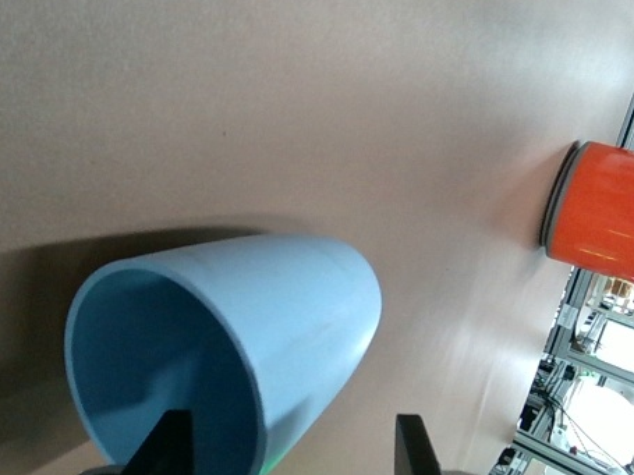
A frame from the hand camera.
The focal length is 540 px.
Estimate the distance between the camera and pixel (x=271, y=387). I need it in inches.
The distance between the lens and pixel (x=271, y=387) is 5.6 inches.
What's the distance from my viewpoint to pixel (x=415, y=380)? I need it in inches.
In camera coordinates, pixel (x=415, y=380) has a depth of 19.1 inches.
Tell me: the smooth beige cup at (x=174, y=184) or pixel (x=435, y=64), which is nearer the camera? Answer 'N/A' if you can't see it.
N/A
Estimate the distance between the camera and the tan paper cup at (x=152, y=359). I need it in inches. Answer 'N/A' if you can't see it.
N/A
